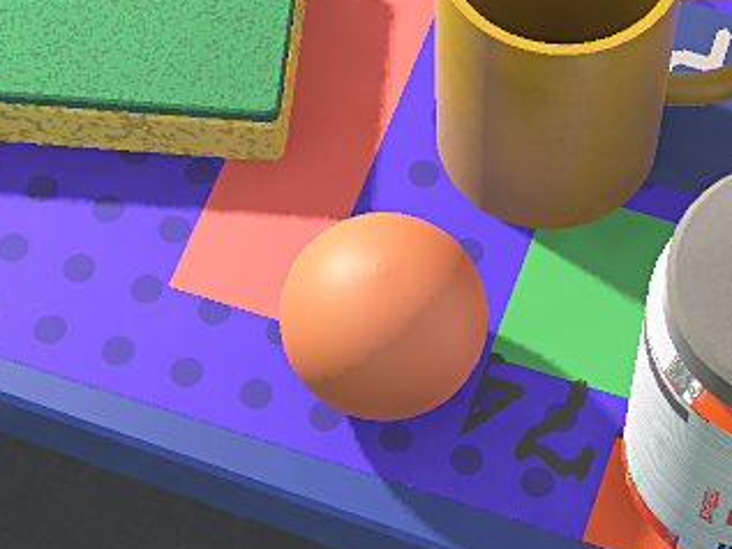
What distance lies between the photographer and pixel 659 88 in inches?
24.00

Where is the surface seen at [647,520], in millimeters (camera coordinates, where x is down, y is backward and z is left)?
(67, -596, -76)

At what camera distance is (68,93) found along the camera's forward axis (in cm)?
64.0

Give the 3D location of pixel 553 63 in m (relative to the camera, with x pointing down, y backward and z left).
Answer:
(-0.055, -0.570, -0.048)

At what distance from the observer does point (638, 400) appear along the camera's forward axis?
0.56 meters

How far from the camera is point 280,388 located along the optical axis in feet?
2.06

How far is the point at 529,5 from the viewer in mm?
656

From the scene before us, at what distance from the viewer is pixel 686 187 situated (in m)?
0.65

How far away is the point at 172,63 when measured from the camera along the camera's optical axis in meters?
0.64

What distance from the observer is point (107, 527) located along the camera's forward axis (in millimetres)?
1575

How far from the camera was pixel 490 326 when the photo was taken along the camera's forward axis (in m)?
0.63
